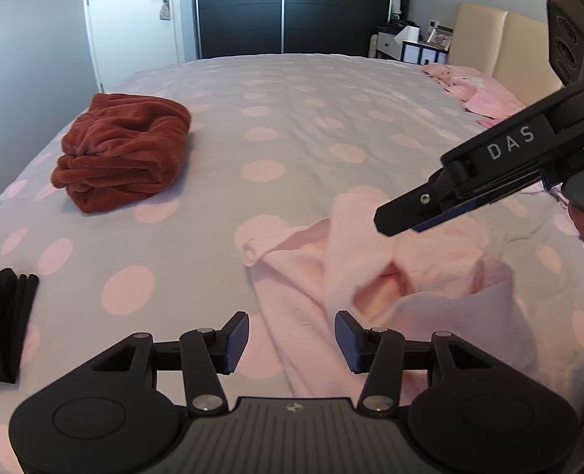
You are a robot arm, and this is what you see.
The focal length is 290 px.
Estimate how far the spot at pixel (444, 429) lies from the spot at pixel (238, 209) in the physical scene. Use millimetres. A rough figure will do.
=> about 389 millimeters
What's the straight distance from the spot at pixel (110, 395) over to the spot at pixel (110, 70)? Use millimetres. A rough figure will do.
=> about 2883 millimeters
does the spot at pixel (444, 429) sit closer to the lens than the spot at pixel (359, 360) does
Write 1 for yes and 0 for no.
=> 1
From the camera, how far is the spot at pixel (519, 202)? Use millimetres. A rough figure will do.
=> about 470 millimeters
